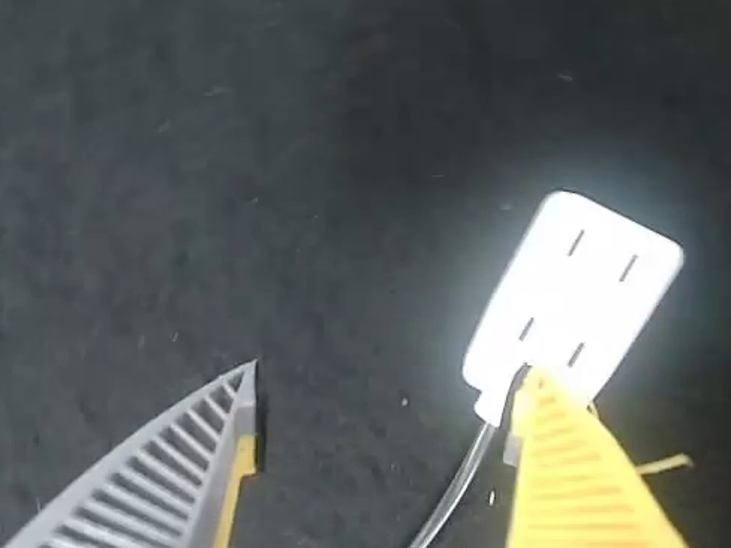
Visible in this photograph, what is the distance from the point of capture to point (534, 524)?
9.2 cm

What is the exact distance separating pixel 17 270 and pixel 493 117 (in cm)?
13.9

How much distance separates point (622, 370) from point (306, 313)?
0.259 feet

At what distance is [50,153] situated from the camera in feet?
0.623

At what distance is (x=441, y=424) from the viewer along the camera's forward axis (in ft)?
0.573

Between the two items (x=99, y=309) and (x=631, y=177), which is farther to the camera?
(x=99, y=309)

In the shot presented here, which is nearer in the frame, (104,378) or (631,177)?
(631,177)

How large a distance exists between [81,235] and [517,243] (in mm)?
119

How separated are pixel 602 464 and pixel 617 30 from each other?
107mm

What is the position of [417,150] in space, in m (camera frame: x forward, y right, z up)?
(0.173, 0.013, 0.031)

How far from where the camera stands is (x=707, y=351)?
163mm

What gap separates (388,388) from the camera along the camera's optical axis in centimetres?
17.7

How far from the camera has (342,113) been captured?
0.575 ft

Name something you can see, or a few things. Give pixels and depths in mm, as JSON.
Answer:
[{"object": "outlet", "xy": [572, 310], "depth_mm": 151}]

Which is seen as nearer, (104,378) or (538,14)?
(538,14)

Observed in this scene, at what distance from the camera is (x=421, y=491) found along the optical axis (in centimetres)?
17.6

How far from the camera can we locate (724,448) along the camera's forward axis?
164mm

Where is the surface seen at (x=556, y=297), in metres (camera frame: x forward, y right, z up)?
(0.152, 0.042, -0.005)
